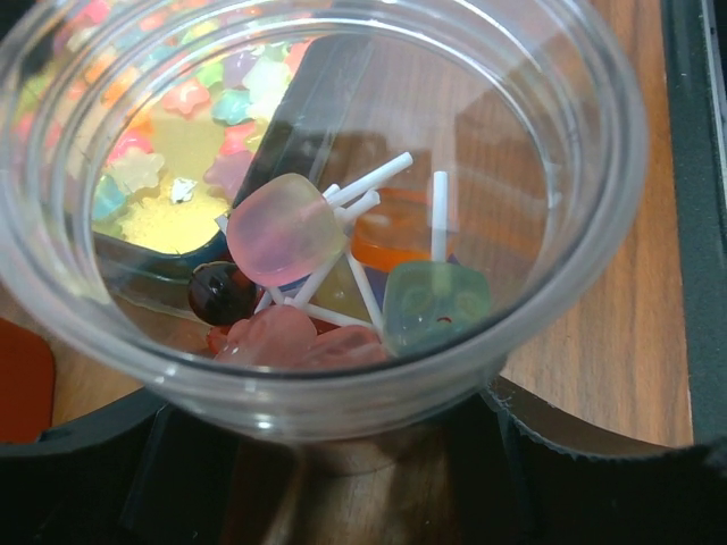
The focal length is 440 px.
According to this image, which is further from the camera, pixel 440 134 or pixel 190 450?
pixel 440 134

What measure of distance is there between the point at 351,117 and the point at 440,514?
0.532 feet

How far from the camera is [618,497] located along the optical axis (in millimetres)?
49

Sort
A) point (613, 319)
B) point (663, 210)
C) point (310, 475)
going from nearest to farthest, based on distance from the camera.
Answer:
1. point (310, 475)
2. point (613, 319)
3. point (663, 210)

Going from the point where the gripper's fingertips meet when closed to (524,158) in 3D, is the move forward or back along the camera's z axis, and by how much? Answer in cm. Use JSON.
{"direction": "forward", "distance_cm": 4.5}

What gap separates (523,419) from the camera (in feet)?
0.271

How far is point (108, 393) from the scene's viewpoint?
0.149 meters

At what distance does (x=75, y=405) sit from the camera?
147 millimetres

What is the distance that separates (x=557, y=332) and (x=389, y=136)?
11.0 centimetres

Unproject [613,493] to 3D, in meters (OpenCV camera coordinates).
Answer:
(0.027, 0.024, 0.049)

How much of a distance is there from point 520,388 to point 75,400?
14.3 cm

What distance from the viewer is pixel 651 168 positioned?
0.192m

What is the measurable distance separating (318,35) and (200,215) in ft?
0.351

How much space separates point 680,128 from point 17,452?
0.261 m

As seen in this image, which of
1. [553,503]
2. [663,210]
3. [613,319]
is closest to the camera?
[553,503]

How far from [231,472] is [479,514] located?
68 mm

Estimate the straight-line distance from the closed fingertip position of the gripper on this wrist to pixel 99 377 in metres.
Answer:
0.086

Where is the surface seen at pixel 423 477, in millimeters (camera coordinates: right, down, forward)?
(16, 62, 136)

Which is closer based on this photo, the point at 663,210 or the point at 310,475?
the point at 310,475

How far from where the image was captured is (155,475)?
0.079m

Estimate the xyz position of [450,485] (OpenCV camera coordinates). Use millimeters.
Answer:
(24, 64, 135)

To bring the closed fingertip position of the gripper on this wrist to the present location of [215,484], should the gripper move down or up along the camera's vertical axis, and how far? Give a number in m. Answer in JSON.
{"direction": "down", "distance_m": 0.028}

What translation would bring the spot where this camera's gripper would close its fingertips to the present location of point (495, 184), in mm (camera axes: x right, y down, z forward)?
(61, -63, 38)

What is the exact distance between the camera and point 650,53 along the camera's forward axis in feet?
0.736

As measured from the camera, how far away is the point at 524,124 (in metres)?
0.201

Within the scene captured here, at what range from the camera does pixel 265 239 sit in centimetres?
9.1

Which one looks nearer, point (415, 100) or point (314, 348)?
point (314, 348)
